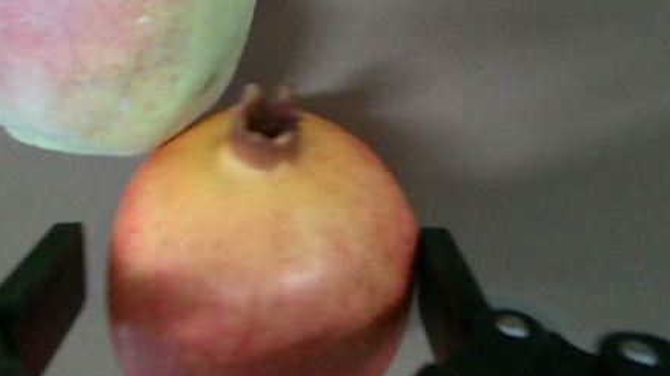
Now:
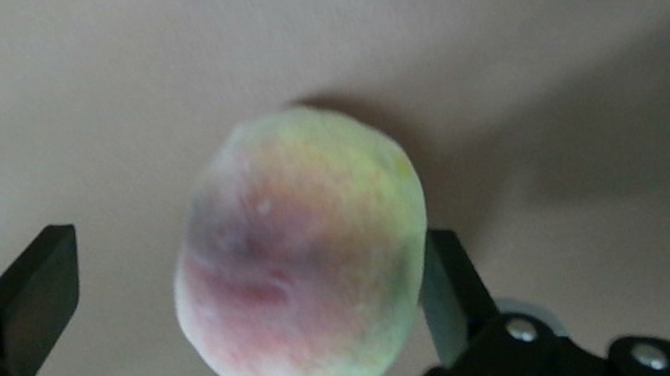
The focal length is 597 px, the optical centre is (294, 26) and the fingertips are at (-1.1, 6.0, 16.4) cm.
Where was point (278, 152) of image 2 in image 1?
out of view
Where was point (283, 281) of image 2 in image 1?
out of view
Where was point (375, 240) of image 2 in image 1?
out of view
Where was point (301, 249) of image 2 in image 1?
out of view
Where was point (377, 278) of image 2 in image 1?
out of view
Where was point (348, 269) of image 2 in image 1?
out of view
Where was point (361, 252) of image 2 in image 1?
out of view
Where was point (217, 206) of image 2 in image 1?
out of view
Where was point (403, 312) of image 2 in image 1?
[197, 52]
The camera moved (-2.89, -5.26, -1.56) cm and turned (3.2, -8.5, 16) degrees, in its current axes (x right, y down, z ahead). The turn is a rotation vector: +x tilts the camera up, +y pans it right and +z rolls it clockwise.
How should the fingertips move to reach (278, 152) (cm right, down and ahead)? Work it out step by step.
Match in image 1: out of view, so can't triangulate
Estimated depth ≈ 15.7 cm
Right of the camera = (x − centre x) × depth ÷ focal length = (278 − 294) × 15.7 ÷ 597 = -0.4 cm
Down from the camera = (y − centre y) × depth ÷ focal length = (152 − 26) × 15.7 ÷ 597 = 3.3 cm
From the fingertips = (right, down, depth) − fingertips = (-0.4, 3.3, 15.7) − (-1.1, 6.0, 16.4) = (0.7, -2.7, -0.7) cm
If I closed now, would that point be between the fingertips? no
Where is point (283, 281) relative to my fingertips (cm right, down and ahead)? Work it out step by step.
Match in image 1: out of view, so can't triangulate
Estimated depth ≈ 14.4 cm
Right of the camera = (x − centre x) × depth ÷ focal length = (283 − 294) × 14.4 ÷ 597 = -0.3 cm
Down from the camera = (y − centre y) × depth ÷ focal length = (281 − 26) × 14.4 ÷ 597 = 6.2 cm
From the fingertips = (right, down, depth) − fingertips = (-0.3, 6.2, 14.4) − (-1.1, 6.0, 16.4) = (0.8, 0.2, -2.0) cm
If I closed now, would that point be between the fingertips? yes
